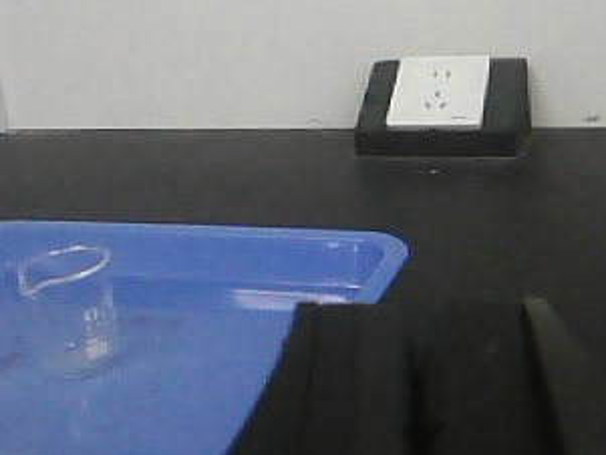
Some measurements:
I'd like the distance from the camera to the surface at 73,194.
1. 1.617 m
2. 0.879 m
2.
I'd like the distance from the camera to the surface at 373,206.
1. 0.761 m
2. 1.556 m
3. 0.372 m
1.
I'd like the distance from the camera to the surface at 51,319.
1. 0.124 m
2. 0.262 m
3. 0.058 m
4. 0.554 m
4.
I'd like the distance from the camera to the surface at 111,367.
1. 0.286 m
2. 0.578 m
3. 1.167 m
2.
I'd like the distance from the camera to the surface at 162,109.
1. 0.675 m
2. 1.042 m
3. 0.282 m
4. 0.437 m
2.
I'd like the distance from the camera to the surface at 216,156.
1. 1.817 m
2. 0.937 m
2.
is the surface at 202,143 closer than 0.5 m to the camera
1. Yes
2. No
2.
